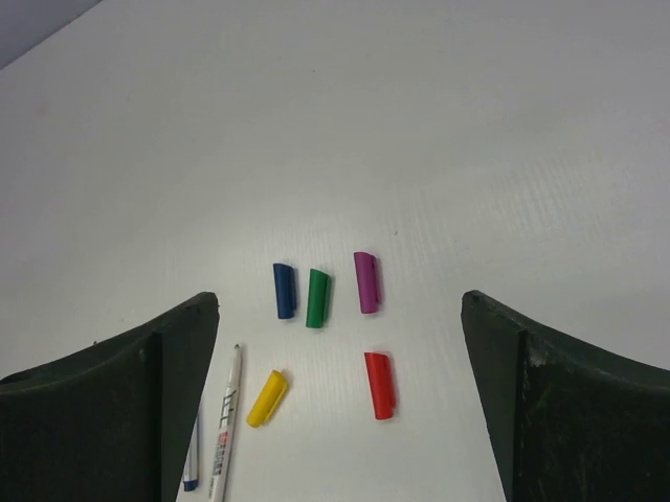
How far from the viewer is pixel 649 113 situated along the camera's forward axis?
229mm

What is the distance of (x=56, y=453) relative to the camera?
0.217 feet

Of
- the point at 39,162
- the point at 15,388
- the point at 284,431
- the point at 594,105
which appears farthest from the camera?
the point at 39,162

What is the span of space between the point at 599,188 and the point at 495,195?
0.056m

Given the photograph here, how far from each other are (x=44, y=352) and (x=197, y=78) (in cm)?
31.9

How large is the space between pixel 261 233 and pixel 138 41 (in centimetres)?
30.7

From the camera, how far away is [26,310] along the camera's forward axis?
0.446m

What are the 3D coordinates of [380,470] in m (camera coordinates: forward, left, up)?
(0.254, -0.024, -0.133)

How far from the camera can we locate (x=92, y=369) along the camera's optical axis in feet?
0.260

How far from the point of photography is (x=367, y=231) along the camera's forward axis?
0.290 m

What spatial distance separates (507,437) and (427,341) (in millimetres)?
148

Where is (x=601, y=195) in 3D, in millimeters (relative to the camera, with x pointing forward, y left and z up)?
(232, -148, 35)

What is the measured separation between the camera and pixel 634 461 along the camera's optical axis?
6.4cm

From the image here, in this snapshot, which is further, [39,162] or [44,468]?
[39,162]

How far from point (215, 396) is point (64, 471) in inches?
10.33

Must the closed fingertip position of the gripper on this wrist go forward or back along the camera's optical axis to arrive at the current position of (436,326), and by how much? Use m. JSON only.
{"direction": "forward", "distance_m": 0.107}

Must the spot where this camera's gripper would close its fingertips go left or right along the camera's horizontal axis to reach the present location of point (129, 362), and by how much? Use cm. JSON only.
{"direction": "left", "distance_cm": 4.5}

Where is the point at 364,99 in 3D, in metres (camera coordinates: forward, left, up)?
(0.313, -0.018, 0.120)

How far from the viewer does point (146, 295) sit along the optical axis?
0.372 m

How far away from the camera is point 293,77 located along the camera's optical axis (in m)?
0.348

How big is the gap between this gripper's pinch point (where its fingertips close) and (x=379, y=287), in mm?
131

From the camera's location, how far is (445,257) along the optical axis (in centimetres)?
26.3

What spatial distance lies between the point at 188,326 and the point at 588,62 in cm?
27.3

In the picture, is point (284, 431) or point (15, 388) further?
point (284, 431)

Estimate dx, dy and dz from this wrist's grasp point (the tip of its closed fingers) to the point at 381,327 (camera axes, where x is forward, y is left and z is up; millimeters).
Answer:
(122, -27, -31)

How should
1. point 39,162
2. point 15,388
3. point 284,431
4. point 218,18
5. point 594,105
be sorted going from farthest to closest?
point 39,162 → point 218,18 → point 284,431 → point 594,105 → point 15,388

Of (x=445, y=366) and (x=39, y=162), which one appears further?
(x=39, y=162)
